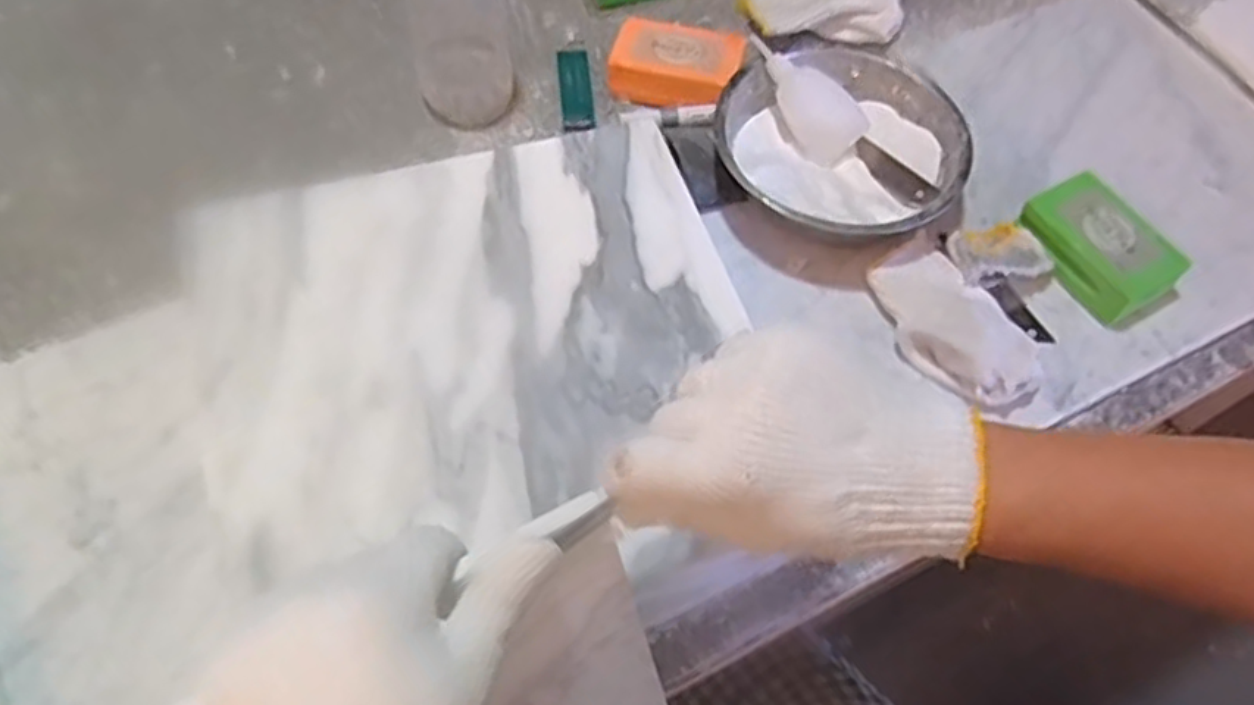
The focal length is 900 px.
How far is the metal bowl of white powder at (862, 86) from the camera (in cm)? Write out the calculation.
Opposite edges: (713, 139), (972, 139)
Actual span: about 17.3 cm
Apparent span = 972 - 713 = 259 px
Depth = focal length * actual span / apparent span = 900 * 17.3 / 259 = 60.1 cm
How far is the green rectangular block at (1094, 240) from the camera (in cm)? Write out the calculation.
Opposite edges: (1040, 191), (1158, 303)
Actual span: about 10.5 cm
Apparent span = sqrt((1158 - 1040)^2 + (303 - 191)^2) = 163 px
Depth = focal length * actual span / apparent span = 900 * 10.5 / 163 = 58.0 cm
